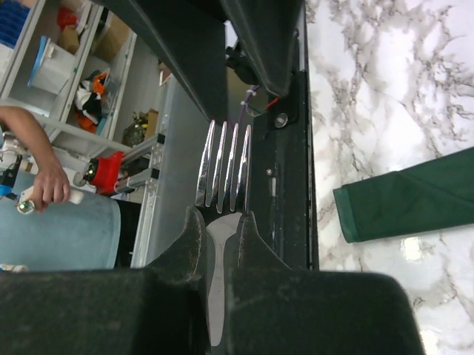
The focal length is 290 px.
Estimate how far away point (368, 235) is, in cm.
36.4
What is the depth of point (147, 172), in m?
0.875
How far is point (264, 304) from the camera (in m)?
0.031
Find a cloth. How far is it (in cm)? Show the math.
Location: (428, 196)
Opposite edges: (403, 170), (416, 232)
Size in pixels = sqrt((416 - 403)**2 + (232 - 170)**2) = 63 px
Physical size ~ 7.6 cm
Depth = focal length * physical size / size in pixels = 290 * 7.6 / 63 = 35.0 cm
